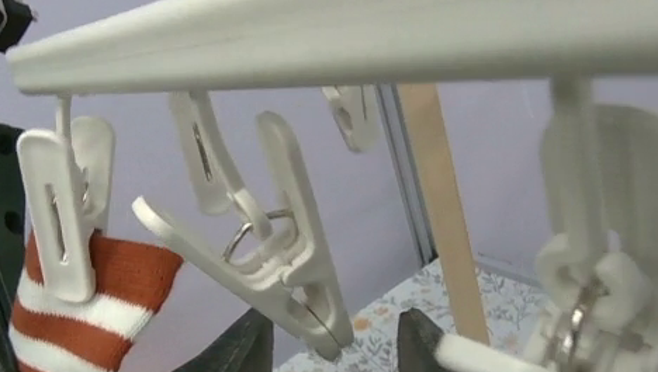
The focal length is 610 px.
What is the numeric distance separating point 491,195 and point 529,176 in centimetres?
7.9

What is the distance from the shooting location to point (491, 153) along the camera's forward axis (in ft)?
2.617

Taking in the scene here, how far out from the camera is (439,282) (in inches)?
34.46

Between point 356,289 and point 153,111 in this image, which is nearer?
point 153,111

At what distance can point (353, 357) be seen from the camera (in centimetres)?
77.1

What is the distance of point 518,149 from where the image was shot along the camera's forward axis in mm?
755

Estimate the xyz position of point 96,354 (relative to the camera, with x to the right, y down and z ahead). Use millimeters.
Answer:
(-70, 51, 179)

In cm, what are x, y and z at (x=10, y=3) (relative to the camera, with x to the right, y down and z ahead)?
(-12.7, -7.2, 25.2)

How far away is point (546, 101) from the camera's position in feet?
2.275

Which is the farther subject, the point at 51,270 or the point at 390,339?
the point at 390,339

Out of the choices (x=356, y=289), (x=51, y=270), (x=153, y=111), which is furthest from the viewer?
(x=356, y=289)

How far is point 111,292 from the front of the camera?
180 millimetres

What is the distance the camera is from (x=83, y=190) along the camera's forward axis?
0.602ft

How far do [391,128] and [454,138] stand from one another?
0.106 m

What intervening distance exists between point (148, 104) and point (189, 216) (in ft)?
0.469

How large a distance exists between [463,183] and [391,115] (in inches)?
5.62

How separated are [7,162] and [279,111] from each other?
0.578 m

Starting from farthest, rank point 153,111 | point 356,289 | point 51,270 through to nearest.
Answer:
point 356,289
point 153,111
point 51,270

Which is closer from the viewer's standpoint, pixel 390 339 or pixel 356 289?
pixel 390 339

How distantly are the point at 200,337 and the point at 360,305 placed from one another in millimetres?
239

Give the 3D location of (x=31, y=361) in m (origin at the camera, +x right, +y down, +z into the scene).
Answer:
(-0.095, 0.056, 0.189)

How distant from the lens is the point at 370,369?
2.418 ft

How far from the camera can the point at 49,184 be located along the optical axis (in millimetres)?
180
